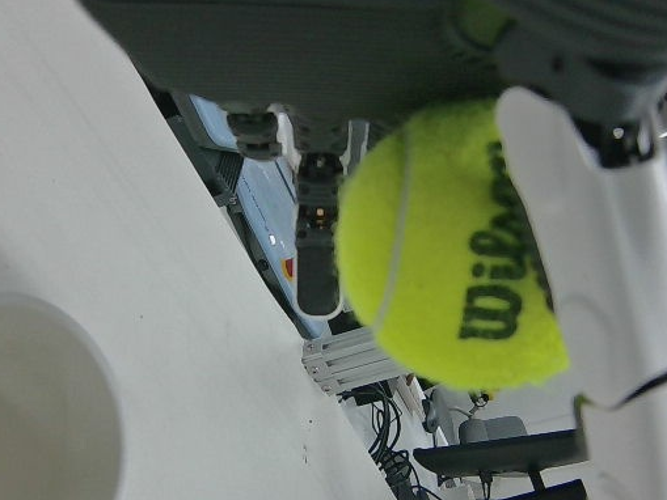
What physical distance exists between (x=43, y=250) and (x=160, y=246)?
0.13 meters

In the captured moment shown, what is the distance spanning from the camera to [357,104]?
0.303 feet

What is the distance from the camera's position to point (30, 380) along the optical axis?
9.97 inches

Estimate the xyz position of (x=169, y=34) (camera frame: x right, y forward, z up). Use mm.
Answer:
(-21, 80, 28)

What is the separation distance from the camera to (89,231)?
0.41 metres

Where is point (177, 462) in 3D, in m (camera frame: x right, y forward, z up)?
(-0.109, 0.418, -0.149)

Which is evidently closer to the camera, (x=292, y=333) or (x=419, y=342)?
(x=419, y=342)

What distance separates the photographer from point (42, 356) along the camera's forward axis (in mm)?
252

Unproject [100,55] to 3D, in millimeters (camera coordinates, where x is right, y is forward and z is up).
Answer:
(-192, 501, 160)

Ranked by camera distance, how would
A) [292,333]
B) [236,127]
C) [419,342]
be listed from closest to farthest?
[419,342] → [236,127] → [292,333]

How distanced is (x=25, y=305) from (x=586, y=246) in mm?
226

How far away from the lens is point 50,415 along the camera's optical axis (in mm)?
255

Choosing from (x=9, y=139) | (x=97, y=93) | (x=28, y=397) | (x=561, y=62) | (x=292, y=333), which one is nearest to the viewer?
(x=561, y=62)

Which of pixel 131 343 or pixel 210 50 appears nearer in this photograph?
pixel 210 50

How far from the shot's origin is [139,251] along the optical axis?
1.511ft

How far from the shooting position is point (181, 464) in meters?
0.42

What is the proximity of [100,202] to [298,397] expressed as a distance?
0.33 m

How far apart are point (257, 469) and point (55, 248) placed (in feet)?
0.87

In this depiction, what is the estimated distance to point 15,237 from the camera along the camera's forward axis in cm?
34.8

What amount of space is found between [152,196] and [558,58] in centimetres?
47.0

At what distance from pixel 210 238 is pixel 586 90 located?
53.5 cm

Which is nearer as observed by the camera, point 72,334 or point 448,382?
point 448,382

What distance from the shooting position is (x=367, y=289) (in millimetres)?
106
